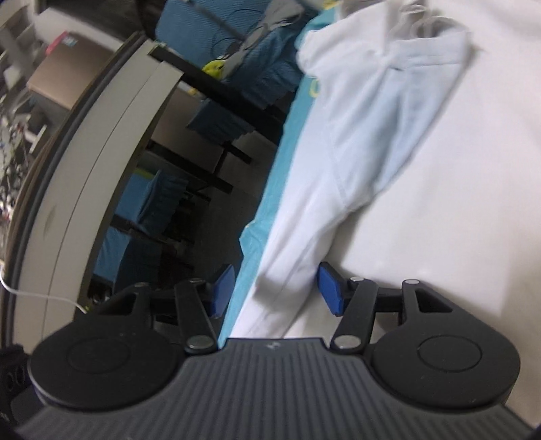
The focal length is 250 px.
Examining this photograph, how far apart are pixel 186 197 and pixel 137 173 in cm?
42.0

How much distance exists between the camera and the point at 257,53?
77.8 centimetres

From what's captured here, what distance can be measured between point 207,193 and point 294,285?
175.7cm

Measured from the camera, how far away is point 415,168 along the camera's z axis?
0.134 m

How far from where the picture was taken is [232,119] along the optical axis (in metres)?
1.079

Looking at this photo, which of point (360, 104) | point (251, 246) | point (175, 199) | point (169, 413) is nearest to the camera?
point (169, 413)

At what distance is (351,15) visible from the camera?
21.4cm

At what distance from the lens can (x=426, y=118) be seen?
0.135m

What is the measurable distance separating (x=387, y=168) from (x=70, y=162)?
59.8cm

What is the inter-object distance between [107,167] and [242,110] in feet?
1.455

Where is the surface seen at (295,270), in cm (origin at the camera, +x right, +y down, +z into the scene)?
(1.1, 3.4, 14.2)

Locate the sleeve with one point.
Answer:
(291, 261)

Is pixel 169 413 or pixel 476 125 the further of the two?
pixel 476 125

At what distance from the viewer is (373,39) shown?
197mm

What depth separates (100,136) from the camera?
0.466 m

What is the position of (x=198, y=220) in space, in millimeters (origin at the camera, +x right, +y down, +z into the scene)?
(-554, 68, 1761)

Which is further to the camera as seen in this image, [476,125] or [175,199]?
[175,199]

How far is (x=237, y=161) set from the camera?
1.633 metres
